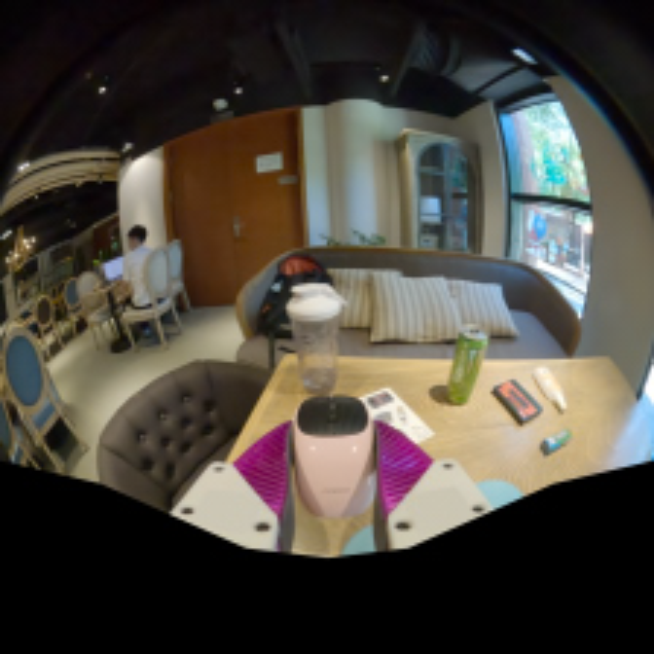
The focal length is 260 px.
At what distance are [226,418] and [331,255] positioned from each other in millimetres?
1159

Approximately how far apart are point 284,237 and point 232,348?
4.911ft

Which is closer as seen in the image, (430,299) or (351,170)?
(430,299)

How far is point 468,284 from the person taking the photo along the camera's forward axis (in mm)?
1281

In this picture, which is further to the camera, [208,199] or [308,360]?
[208,199]

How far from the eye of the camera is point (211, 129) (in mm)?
2320

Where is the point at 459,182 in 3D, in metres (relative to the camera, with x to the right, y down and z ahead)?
(1.386, -1.509, 2.087)

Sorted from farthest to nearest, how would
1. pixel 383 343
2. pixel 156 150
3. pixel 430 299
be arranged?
pixel 156 150
pixel 430 299
pixel 383 343

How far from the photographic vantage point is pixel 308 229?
2754 mm

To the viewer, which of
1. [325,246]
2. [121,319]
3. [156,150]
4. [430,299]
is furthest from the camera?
[156,150]

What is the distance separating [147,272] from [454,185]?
3.20m

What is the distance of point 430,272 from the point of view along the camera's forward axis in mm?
1407

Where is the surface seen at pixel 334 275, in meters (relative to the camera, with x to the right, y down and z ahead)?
(0.040, -0.297, 1.482)

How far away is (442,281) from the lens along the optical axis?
4.298 ft

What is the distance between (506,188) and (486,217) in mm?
473

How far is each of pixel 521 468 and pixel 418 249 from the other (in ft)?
4.55

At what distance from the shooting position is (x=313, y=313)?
419 millimetres

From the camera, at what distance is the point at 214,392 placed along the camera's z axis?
702 mm

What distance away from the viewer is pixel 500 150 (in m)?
1.53

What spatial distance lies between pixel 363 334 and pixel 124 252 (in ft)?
13.77

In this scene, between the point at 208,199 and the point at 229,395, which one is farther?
the point at 208,199

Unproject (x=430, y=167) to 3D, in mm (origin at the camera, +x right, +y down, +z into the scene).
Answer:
(1037, -1595, 2044)

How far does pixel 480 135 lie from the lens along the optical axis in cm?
171.5
